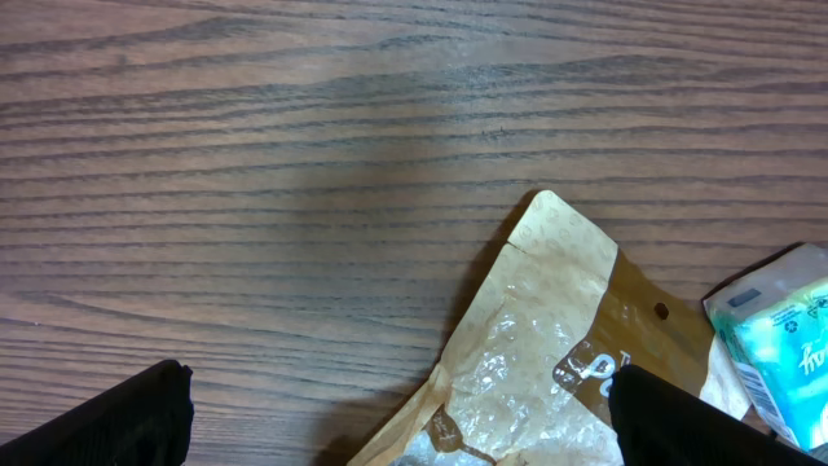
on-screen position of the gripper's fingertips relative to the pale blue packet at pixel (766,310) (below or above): below
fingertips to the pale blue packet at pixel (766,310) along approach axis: 7cm
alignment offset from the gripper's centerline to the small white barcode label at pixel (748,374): right by 15cm / down by 6cm
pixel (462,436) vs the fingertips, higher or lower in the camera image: lower
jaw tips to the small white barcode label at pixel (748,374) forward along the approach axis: 7cm
